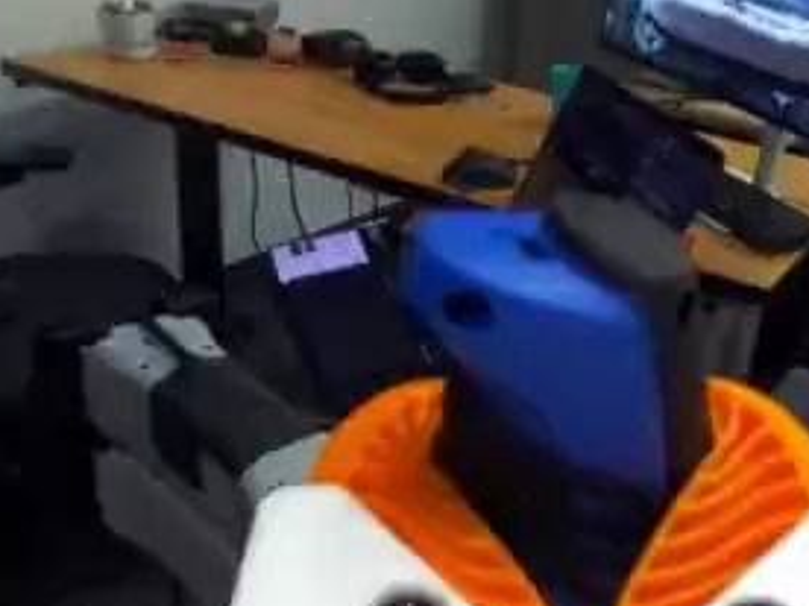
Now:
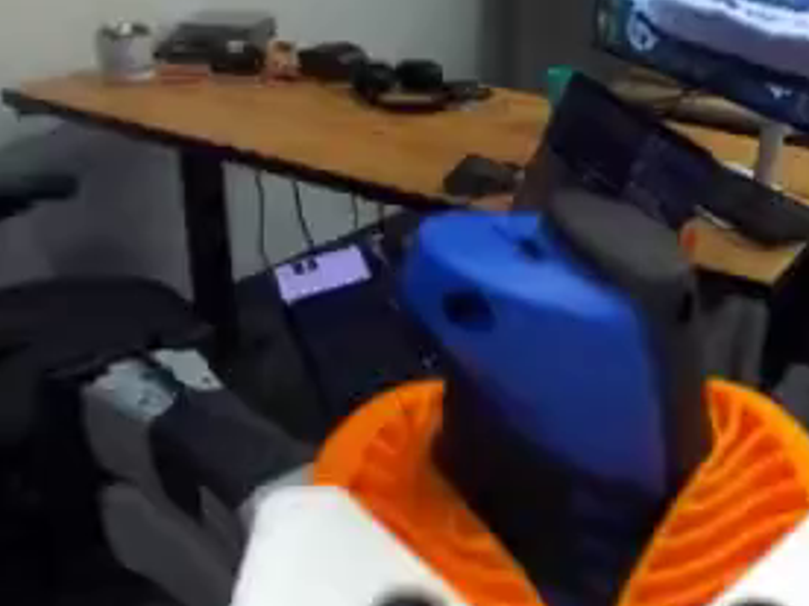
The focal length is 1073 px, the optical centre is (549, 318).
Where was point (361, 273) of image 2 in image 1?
[360, 258]
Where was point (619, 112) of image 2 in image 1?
[630, 108]
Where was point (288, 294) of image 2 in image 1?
[285, 274]
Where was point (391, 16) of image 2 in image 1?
[395, 7]
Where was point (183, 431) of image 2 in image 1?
[184, 396]
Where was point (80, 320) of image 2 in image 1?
[69, 294]
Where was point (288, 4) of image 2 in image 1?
out of view
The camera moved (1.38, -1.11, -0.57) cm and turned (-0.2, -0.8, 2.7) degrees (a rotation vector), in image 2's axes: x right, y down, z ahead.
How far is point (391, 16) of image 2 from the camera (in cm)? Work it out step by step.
Match in image 1: (395, 7)
Lens distortion: small
Corrected for the turn = (395, 7) rotated by (0.2, 0.8, -2.7) degrees = (396, 11)
Disparity in x = 396 - 391 = 5 px, too small to triangulate
Estimated depth ≈ 333.8 cm
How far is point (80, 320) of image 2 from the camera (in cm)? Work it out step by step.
Match in image 1: (69, 294)
Lens distortion: small
Corrected for the turn = (69, 294) rotated by (0.2, 0.8, -2.7) degrees = (86, 313)
Disparity in y = 313 - 320 = -7 px, too small to triangulate
Estimated depth ≈ 189.2 cm
